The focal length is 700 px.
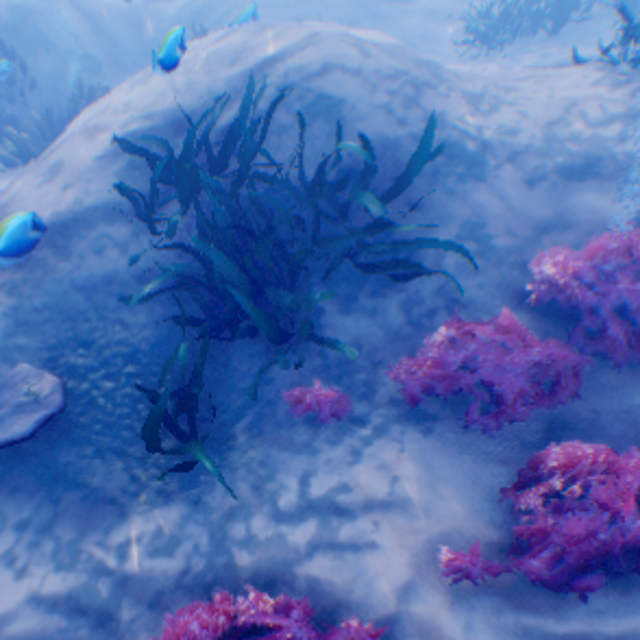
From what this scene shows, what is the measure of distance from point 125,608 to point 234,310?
2530 millimetres

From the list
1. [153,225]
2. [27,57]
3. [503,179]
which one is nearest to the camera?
[153,225]

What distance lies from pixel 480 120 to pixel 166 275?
3.62m

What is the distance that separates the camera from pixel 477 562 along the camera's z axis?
4408 millimetres

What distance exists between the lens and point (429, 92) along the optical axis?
7.98 m

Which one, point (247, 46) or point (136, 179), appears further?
point (247, 46)

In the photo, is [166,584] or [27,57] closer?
[166,584]

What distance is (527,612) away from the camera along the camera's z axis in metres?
4.39

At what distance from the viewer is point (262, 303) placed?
633 cm

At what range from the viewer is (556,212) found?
714cm

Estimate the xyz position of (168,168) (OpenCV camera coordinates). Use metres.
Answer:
(-1.48, -1.38, 6.82)

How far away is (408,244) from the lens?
625 cm

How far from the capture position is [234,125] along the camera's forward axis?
6.96 metres

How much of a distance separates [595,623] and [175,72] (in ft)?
22.5

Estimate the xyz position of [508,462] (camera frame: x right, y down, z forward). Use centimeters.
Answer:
(135, 109, 532)

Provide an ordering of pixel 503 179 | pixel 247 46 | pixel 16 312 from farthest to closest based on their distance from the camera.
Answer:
1. pixel 247 46
2. pixel 503 179
3. pixel 16 312

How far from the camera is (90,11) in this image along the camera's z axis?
14.9 metres

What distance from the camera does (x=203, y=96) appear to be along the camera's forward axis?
7762 mm

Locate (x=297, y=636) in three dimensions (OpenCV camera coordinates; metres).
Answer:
(-0.13, 1.87, 3.88)

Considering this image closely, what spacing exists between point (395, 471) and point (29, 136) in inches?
382

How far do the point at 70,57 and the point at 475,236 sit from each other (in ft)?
34.2

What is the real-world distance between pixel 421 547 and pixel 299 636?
123 cm

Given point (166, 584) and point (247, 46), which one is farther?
point (247, 46)
